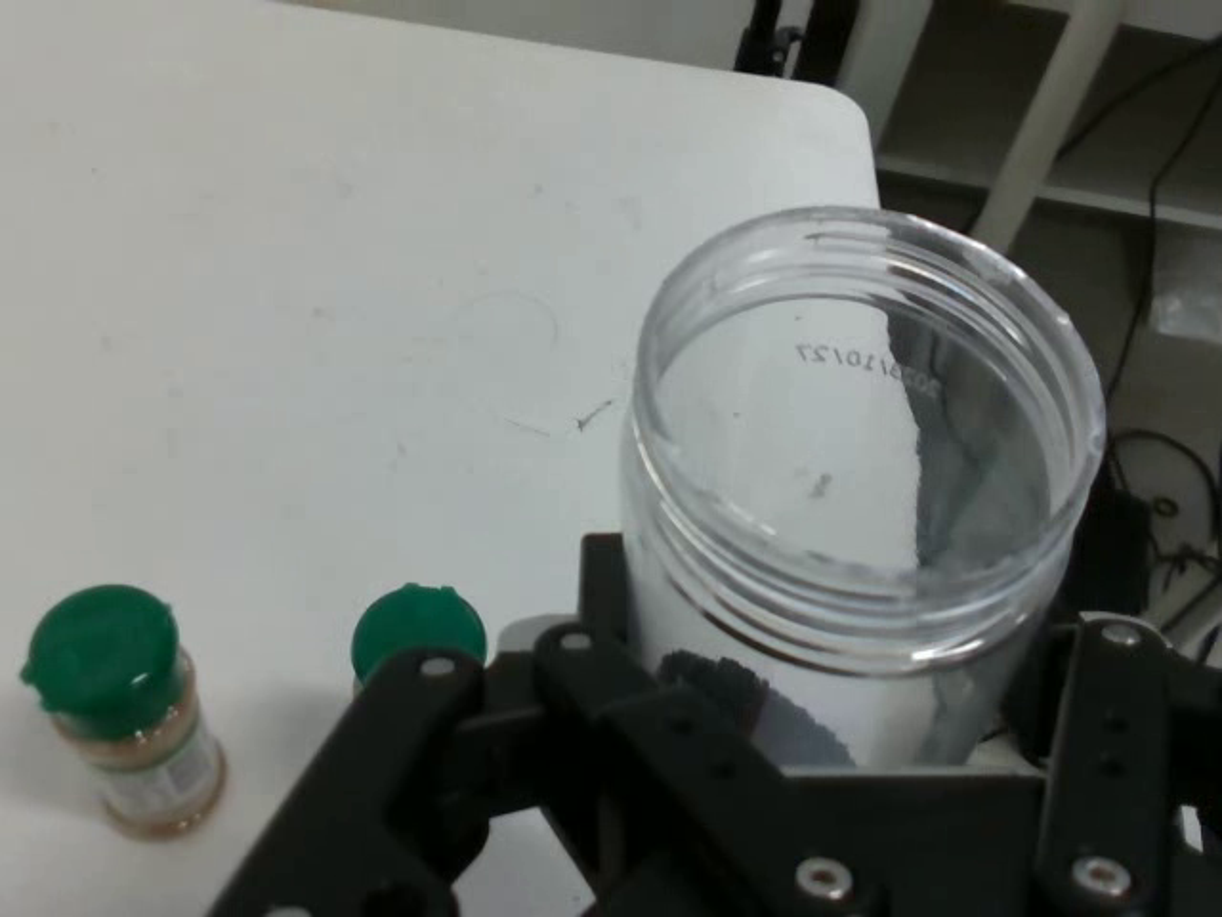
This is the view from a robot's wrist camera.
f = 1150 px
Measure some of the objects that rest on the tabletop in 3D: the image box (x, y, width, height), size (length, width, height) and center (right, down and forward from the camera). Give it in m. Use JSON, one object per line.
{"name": "spice bottle with green cap", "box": [21, 585, 204, 252], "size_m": [0.036, 0.034, 0.101], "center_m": [-0.135, 0.079, 0.338]}

